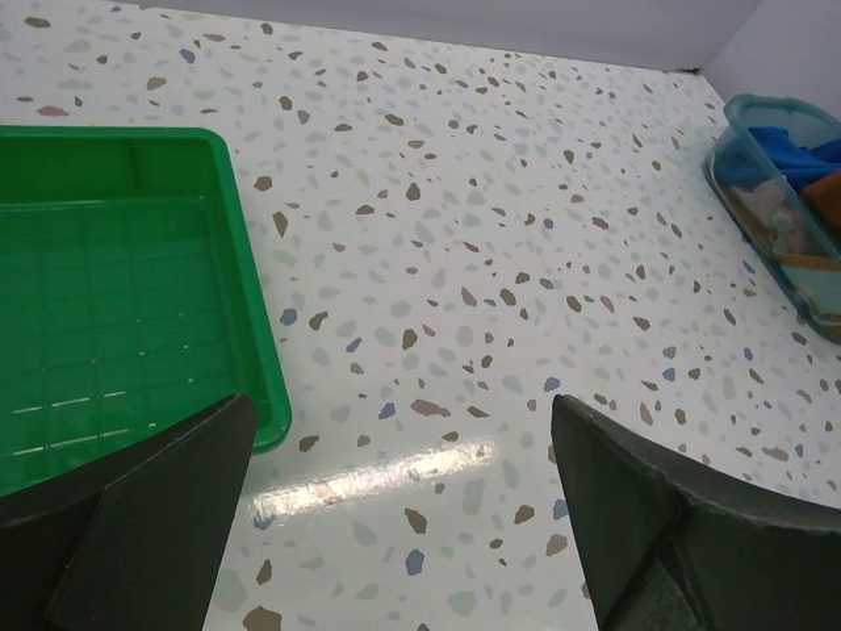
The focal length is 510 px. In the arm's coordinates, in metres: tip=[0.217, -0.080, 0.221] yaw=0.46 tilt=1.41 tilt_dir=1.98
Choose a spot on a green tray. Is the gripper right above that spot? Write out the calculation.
Green tray: pixel (256, 317)
Where the gripper would land: (312, 529)
Gap right in the picture ≈ -0.053 m
Gap up in the picture ≈ 0.110 m
Picture right, in the arm's axes = (cos(yaw), sin(yaw)) = (cos(0.46), sin(0.46)) = (0.896, 0.444)
Picture up, in the arm's axes = (-sin(yaw), cos(yaw)) = (-0.444, 0.896)
Move = gap right * picture right + gap up * picture up = -0.053 * (0.896, 0.444) + 0.110 * (-0.444, 0.896) = (-0.096, 0.075) m
Target = tip + move = (0.217, -0.080) + (-0.096, 0.075) = (0.121, -0.005) m
Distance to move = sqrt((-0.096)^2 + 0.075^2) = 0.122 m
Lined up (within 0.02 m)? 0.122 >= 0.02, so no
